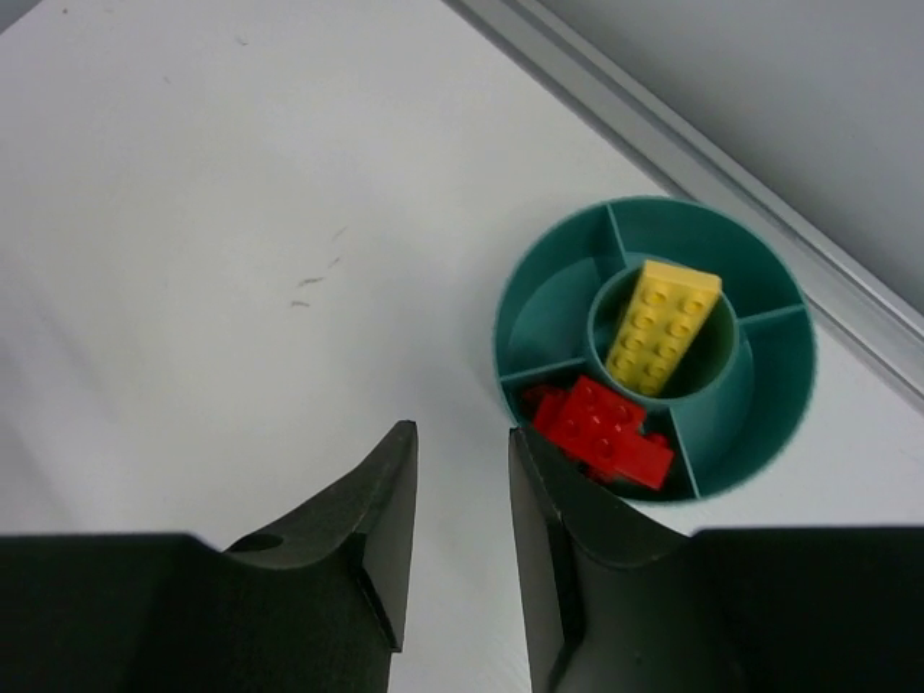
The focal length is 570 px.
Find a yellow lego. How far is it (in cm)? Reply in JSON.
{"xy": [672, 302], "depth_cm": 24.1}
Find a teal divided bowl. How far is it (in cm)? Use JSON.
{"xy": [729, 407], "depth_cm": 31.8}
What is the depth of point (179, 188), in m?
0.412
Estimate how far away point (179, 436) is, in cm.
37.3
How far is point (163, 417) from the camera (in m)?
0.377
